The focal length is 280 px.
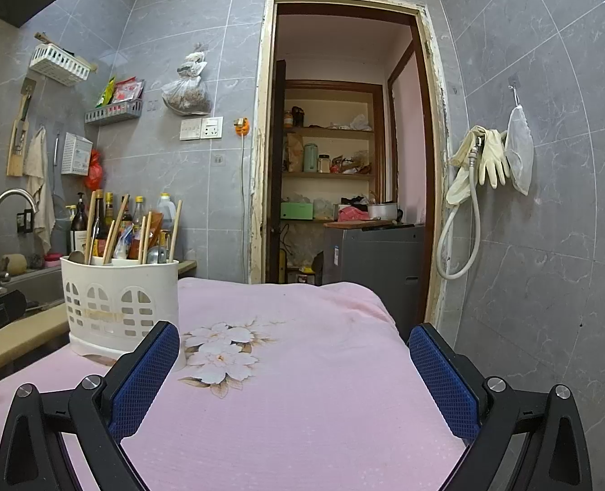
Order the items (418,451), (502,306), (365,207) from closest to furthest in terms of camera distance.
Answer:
(418,451) → (502,306) → (365,207)

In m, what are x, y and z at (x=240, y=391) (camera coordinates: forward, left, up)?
(0.263, 0.065, -0.157)

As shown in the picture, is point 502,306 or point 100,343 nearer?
point 100,343

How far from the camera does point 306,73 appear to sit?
2.072 m

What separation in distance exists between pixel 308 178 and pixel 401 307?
4.436ft

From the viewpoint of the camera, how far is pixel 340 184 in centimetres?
229.6

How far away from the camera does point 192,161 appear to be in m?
0.954

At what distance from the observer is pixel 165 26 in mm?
879

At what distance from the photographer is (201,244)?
0.988 metres

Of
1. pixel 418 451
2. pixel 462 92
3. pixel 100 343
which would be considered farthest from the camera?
pixel 462 92

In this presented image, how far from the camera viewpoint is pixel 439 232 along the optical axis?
0.994 metres

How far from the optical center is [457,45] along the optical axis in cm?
84.5

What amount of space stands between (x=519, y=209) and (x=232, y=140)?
1.009 meters

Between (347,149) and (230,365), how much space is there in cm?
224.1

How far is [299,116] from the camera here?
7.128ft

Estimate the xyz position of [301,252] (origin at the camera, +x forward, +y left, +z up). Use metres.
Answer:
(2.339, 0.011, -0.055)

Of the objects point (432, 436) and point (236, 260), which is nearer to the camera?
point (432, 436)

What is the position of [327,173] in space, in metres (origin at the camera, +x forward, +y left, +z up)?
(2.220, -0.205, 0.588)

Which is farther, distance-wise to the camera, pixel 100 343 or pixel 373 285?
pixel 373 285

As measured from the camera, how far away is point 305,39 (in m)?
1.815

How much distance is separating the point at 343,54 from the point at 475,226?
1964 mm

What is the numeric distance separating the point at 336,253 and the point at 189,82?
3.487 feet

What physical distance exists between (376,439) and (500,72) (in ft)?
3.514
